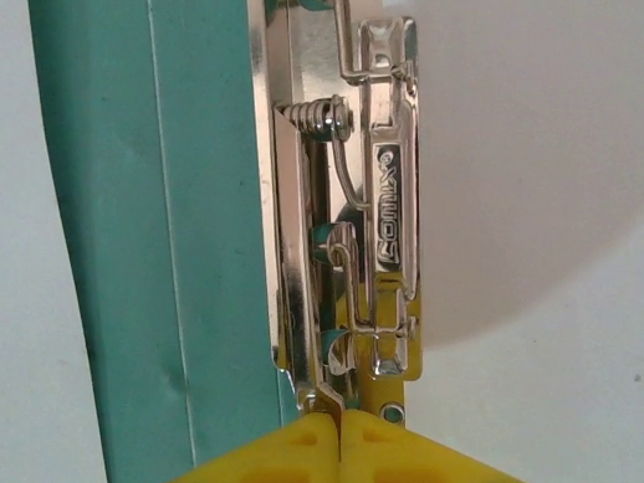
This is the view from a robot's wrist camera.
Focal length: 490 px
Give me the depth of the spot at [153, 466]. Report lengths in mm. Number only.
109
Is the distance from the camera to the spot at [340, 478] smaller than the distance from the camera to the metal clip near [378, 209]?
Yep
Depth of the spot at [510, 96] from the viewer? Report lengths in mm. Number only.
90
